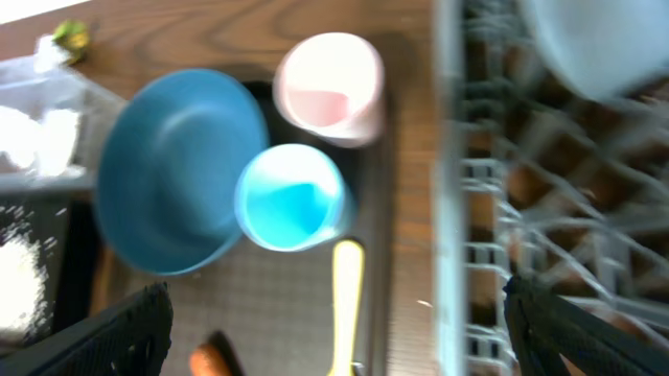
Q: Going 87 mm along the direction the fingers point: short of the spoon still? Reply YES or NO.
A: YES
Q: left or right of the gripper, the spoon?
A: right
